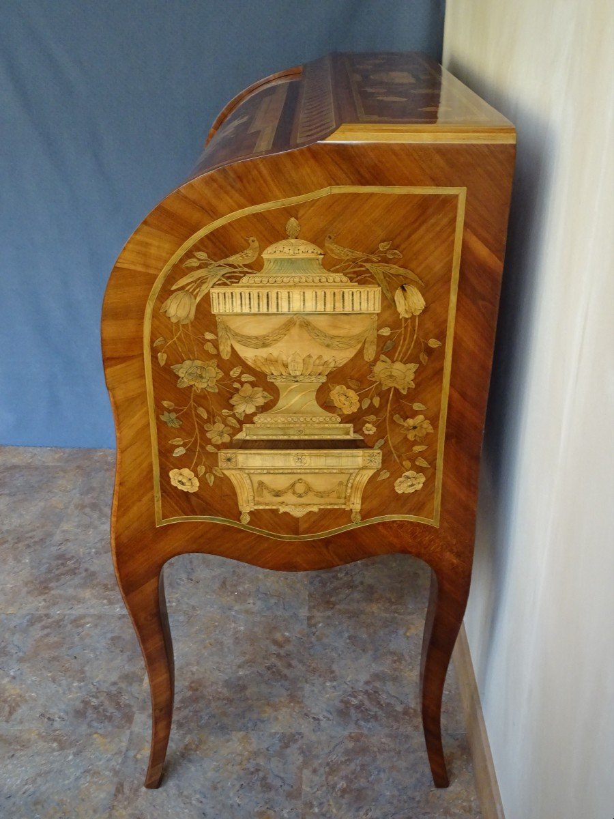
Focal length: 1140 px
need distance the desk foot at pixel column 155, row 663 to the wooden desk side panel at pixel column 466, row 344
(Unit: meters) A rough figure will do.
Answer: 0.7 m
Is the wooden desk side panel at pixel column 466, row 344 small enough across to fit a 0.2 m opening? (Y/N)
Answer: N
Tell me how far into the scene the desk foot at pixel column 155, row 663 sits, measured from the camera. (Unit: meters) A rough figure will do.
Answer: 1.8 m
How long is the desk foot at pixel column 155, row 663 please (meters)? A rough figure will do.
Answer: 0.3 m
